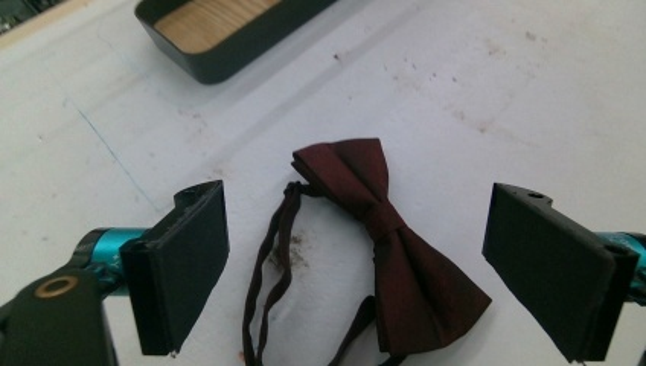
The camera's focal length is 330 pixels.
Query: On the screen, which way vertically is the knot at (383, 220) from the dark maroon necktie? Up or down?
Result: Up
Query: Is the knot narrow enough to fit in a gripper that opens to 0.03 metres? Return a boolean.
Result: True
